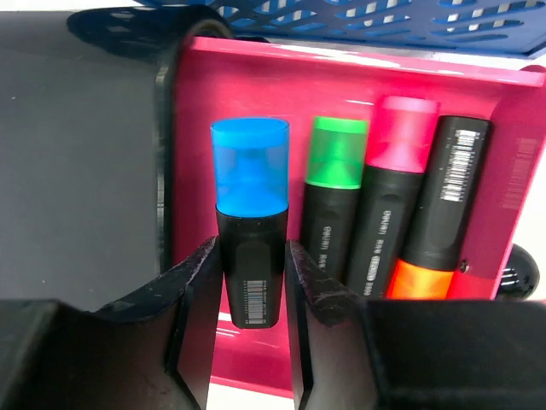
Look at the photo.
[request] how far away is the point at (426, 317) from the camera in this shot
Use a full sentence.
[reply] Seen from the camera, the point at (426, 317) lies at a depth of 1.3 inches.
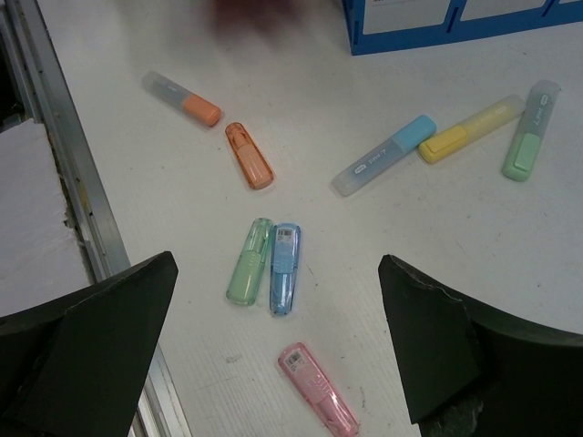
[request] how far away is the point at (377, 293) from the camera in this shot
Use a full sentence.
[reply] Seen from the camera, the point at (377, 293) lies at a depth of 12.7 inches.
